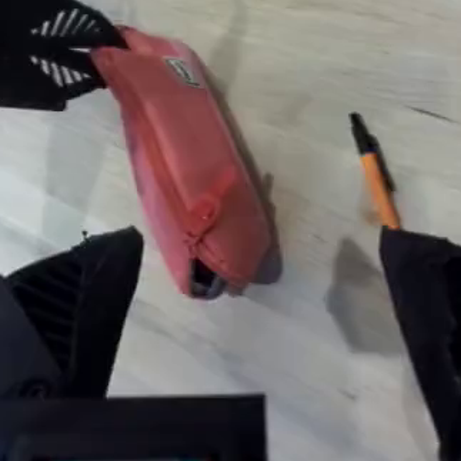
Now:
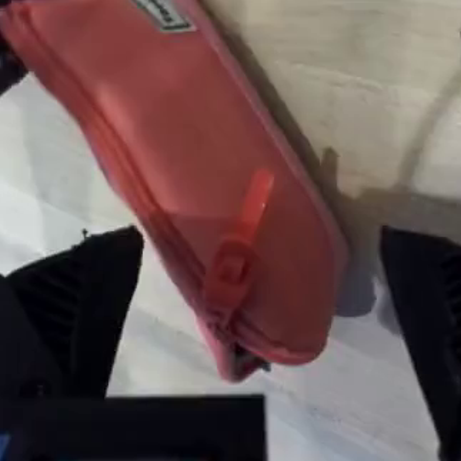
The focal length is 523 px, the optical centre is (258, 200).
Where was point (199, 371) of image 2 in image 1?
[145, 330]
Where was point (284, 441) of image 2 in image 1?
[201, 383]
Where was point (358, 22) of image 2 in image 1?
[296, 103]
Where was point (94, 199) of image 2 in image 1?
[95, 195]
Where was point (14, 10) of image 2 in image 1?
[103, 51]
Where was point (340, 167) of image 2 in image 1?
[273, 185]
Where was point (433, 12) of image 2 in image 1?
[337, 103]
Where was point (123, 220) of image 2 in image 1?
[113, 212]
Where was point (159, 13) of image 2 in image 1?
[183, 74]
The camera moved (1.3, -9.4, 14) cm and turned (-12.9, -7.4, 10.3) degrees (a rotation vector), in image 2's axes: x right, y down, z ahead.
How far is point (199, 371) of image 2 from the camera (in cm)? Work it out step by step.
Match in image 1: (145, 330)
Lens distortion: small
Without the rotation = (145, 330) rotated by (12.9, 7.4, -10.3) degrees = (230, 220)
Shift in y = 220 - 371 = -151 px
Pixels from centre = 220 - 200 = 20 px
Depth = (focal length * move down - pixels from centre * move ahead) / shift = (523 * (-9.4) - 20 * 14) / (-151) = (-4916.2 - 280) / (-151) = -5196.2 / (-151) = 34.4 cm
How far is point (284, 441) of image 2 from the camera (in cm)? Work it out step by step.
Match in image 1: (201, 383)
Lens distortion: small
Without the rotation = (201, 383) rotated by (12.9, 7.4, -10.3) degrees = (291, 260)
Shift in y = 260 - 441 = -181 px
Pixels from centre = 260 - 200 = 60 px
Depth = (focal length * move down - pixels from centre * move ahead) / shift = (523 * (-9.4) - 60 * 14) / (-181) = (-4916.2 - 840) / (-181) = -5756.2 / (-181) = 31.8 cm
